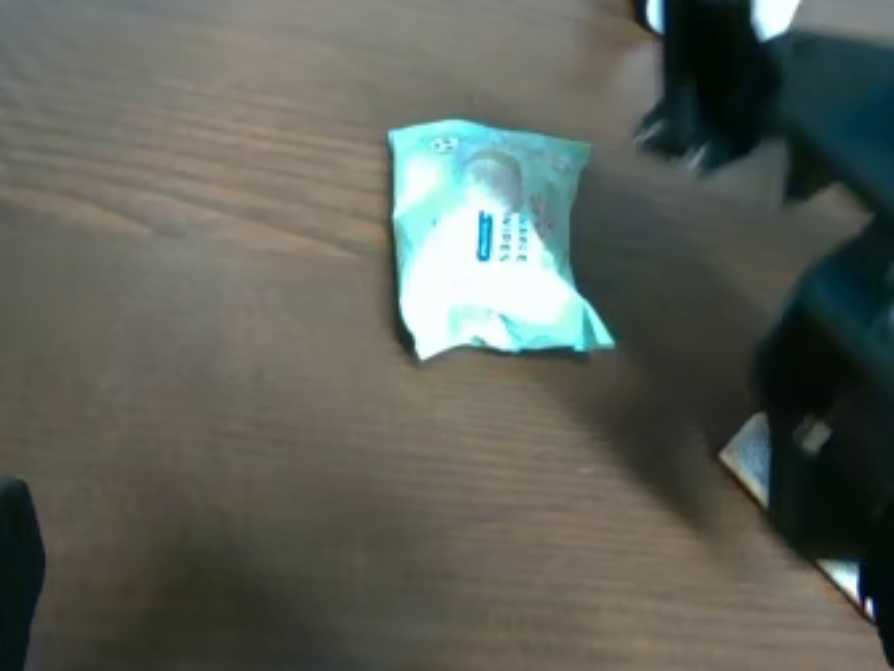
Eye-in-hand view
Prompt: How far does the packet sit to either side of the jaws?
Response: 1.4 cm to the right.

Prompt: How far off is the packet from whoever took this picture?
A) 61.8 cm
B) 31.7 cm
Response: B)

